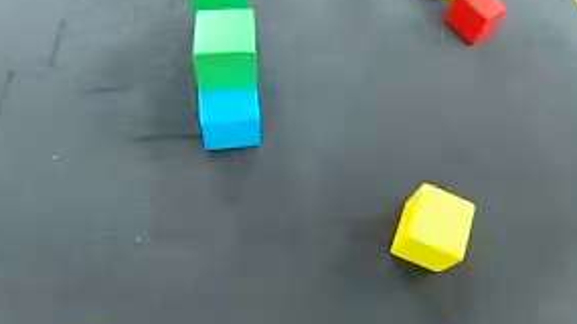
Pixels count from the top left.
> Which side is the red cube at pixel (x=478, y=13) on compared to the green cube at pixel (x=221, y=33) in the image, right or left?
Right.
> Given a 4 cm finger opening, is the green cube at pixel (x=221, y=33) too wide?
No.
